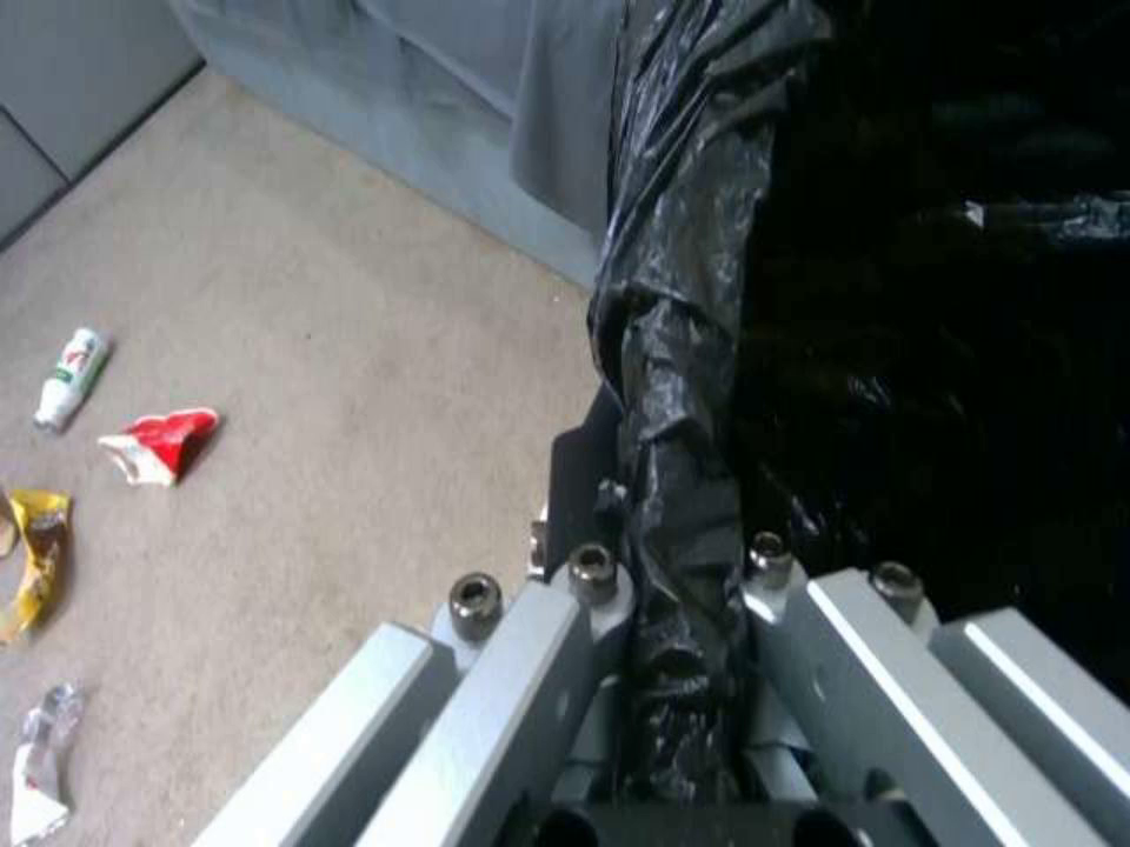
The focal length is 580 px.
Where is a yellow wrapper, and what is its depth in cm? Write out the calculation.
Pixel: (41, 509)
Opposite edges: (29, 623), (40, 491)
Size in pixels = √((40 − 29)² + (623 − 491)²) = 132 px
Physical size ≈ 16.3 cm
Depth = focal length × physical size / size in pixels = 580 × 16.3 / 132 = 71.6 cm
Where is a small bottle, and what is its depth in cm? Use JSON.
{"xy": [84, 354], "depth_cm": 92.2}
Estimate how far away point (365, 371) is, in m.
0.735
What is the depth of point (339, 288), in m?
0.832
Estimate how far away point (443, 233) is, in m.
0.808
